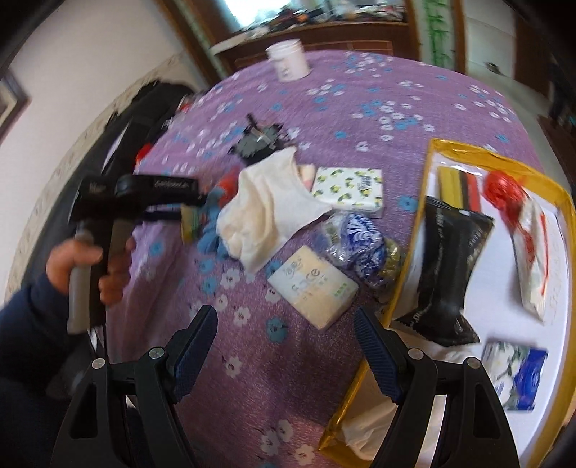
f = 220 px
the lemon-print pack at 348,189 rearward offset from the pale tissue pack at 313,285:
1.1 inches
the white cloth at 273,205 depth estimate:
8.8 inches
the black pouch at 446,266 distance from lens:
5.0 inches
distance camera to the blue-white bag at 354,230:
7.1 inches
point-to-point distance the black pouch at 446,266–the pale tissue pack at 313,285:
4.3 inches
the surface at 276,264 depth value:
8.8 inches
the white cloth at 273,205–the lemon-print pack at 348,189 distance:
3.1 inches
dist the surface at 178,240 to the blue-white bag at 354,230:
9.3 inches
